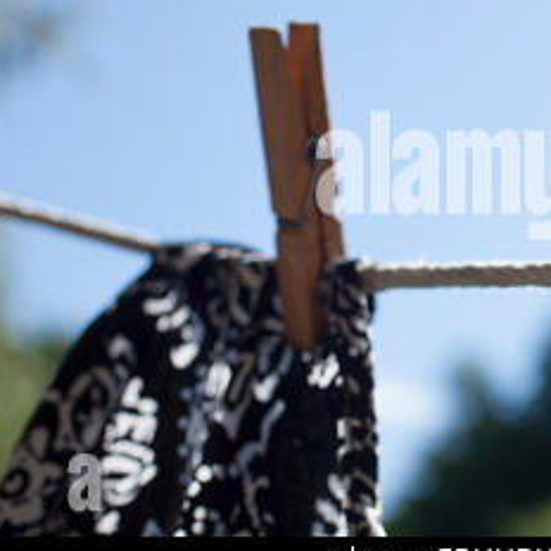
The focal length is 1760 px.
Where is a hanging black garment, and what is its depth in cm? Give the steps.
Location: (203, 412)
Edges: (8, 469), (369, 369)
Size in pixels = √((369 − 8)² + (469 − 369)²) = 375 px
Physical size ≈ 9.1 cm
Depth = focal length × physical size ÷ size in pixels = 1760 × 9.1 ÷ 375 = 42.7 cm
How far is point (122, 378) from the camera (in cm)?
43.5
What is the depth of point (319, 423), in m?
0.409
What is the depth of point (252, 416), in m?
0.426
